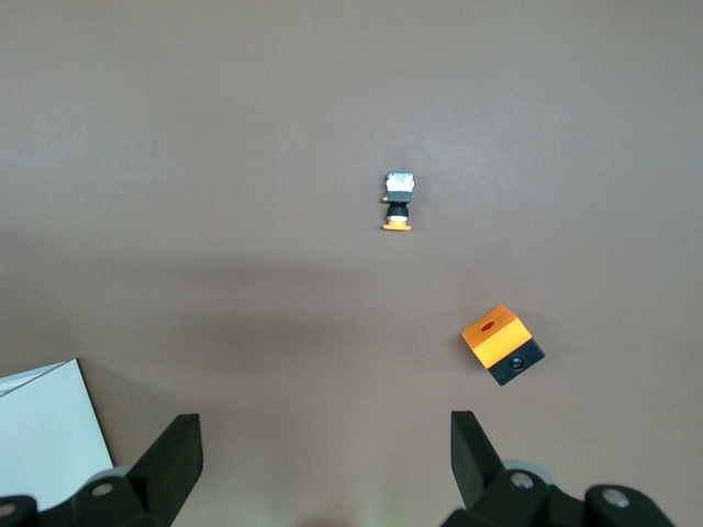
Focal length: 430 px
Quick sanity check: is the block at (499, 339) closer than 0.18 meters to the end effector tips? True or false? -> false
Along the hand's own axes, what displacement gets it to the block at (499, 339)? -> right: 0.200 meters, then down: 0.080 meters, then forward: 0.371 meters
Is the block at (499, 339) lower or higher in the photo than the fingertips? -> higher
